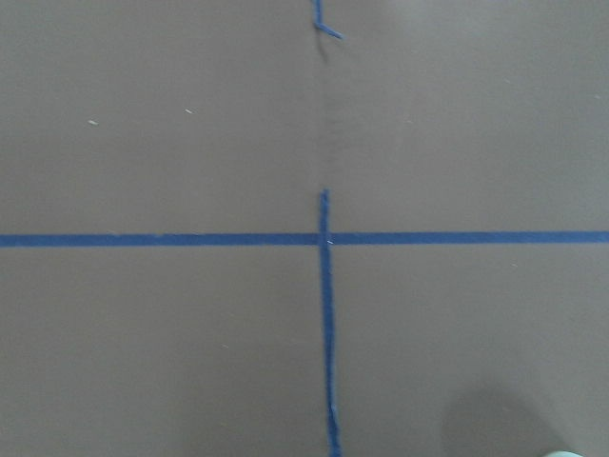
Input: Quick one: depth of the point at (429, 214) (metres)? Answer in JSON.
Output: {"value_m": 0.365}
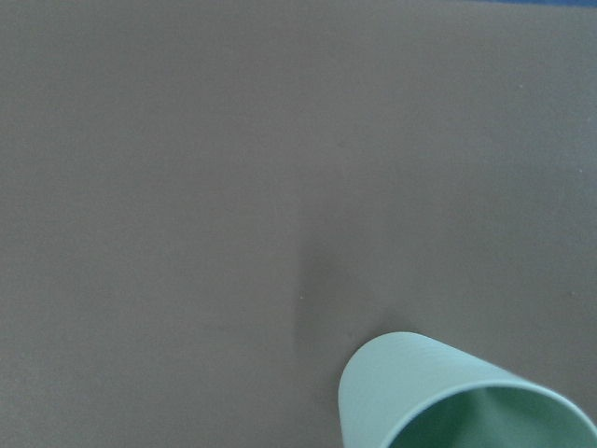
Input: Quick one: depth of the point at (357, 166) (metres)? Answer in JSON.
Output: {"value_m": 0.199}
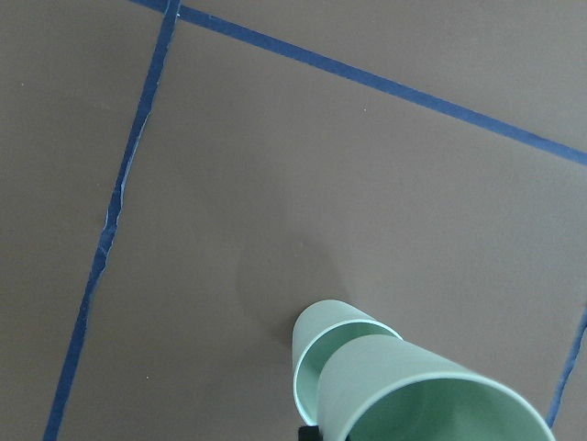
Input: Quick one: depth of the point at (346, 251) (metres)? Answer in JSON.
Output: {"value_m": 0.332}
